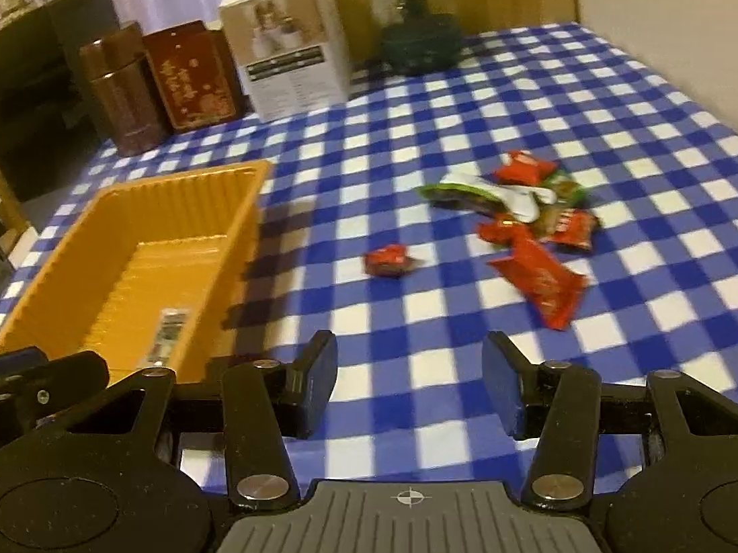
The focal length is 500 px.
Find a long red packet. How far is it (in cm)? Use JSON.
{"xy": [539, 285], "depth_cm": 31.9}
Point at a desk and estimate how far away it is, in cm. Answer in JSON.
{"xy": [714, 134], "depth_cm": 45.0}
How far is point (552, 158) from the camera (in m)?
0.47
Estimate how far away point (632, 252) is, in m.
0.35
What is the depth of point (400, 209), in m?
0.46
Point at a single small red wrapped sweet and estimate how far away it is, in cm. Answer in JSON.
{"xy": [388, 261], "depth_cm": 37.8}
